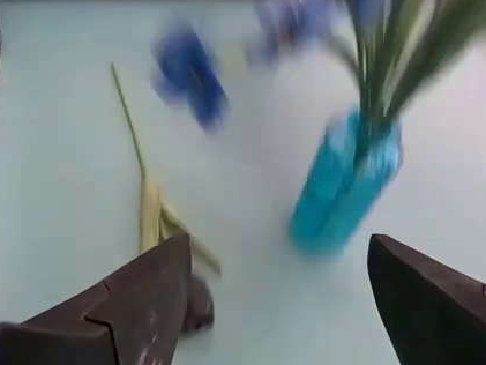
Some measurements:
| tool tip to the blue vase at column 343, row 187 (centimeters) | 16 |
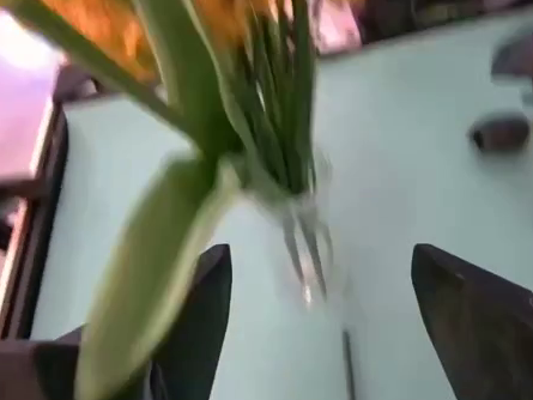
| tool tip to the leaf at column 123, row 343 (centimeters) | 6 |
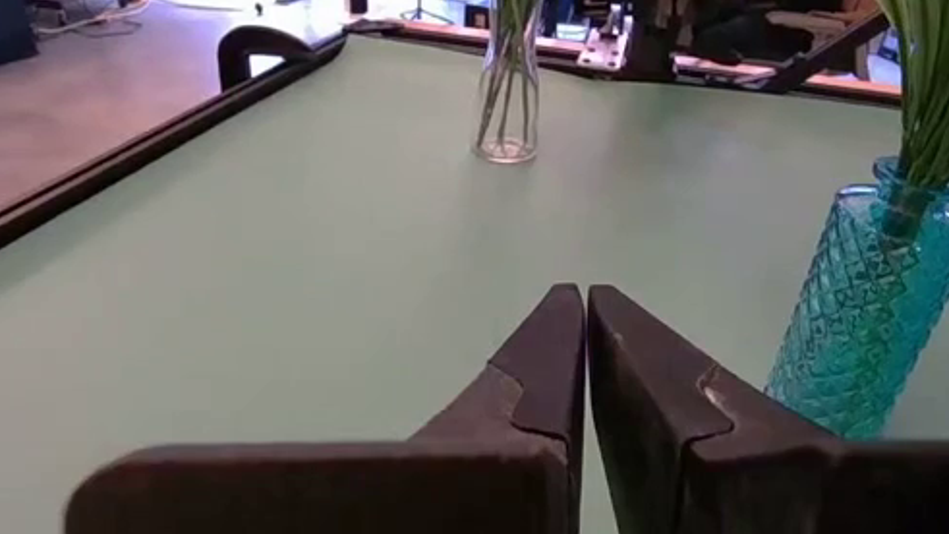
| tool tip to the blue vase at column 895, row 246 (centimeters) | 18 |
